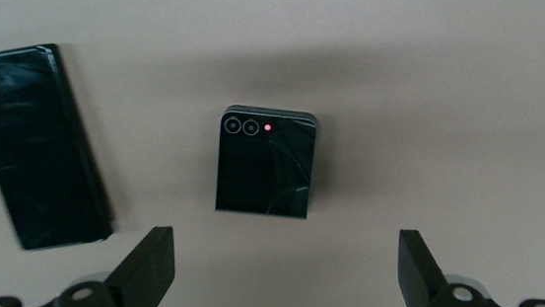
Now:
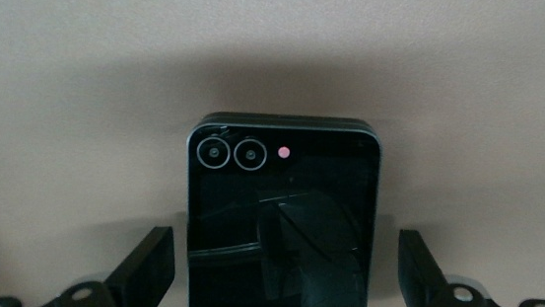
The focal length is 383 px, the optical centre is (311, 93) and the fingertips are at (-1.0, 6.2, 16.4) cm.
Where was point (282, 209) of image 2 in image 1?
[265, 155]
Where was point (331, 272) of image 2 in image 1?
[289, 190]
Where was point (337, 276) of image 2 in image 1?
[292, 192]
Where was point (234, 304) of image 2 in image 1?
[239, 202]
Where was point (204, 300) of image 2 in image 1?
[224, 200]
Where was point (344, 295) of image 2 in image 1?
[295, 203]
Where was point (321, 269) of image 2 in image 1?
[284, 188]
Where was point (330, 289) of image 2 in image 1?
[287, 199]
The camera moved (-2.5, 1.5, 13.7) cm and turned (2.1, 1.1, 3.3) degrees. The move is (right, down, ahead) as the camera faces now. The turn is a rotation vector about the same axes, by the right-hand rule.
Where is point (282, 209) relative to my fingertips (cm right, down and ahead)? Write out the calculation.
Same point in image 1: (265, 155)
Lens distortion: small
Without the rotation = (265, 155) rotated by (-2.1, -1.1, -3.3) degrees = (261, 172)
Disparity in y = 172 − 209 = -37 px
Pixels from centre = 172 − 93 = 79 px
Depth = (focal length × move down − pixels from centre × move ahead) / disparity = (383 × 1.5 − 79 × 13.7) / (-37) = (574.5 − 1082.3) / (-37) = -507.8 / (-37) = 13.7 cm
Right of the camera = (x − centre x) × depth / focal length = (282 − 311) × 13.7 / 383 = -1.0 cm
Down from the camera = (y − centre y) × depth / focal length = (209 − 93) × 13.7 / 383 = 4.1 cm
Offset = (right, down, depth) − fingertips = (-1.0, 4.1, 13.7) − (-1.0, 6.2, 16.4) = (0.0, -2.1, -2.7) cm
Is that point where the fingertips would close? no
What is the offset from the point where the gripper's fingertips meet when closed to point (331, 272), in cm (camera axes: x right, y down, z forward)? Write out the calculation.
Same point in image 1: (289, 190)
Lens distortion: small
Without the rotation = (289, 190) rotated by (-2.1, -1.1, -3.3) degrees = (287, 207)
Disparity in y = 207 − 272 = -65 px
Pixels from centre = 207 − 93 = 114 px
Depth = (focal length × move down − pixels from centre × move ahead) / disparity = (383 × 1.5 − 114 × 13.7) / (-65) = (574.5 − 1561.8) / (-65) = -987.3 / (-65) = 15.2 cm
Right of the camera = (x − centre x) × depth / focal length = (331 − 311) × 15.2 / 383 = 0.8 cm
Down from the camera = (y − centre y) × depth / focal length = (272 − 93) × 15.2 / 383 = 7.1 cm
Offset = (right, down, depth) − fingertips = (0.8, 7.1, 15.2) − (-1.0, 6.2, 16.4) = (1.8, 0.9, -1.2) cm
Is that point where the fingertips would close? yes
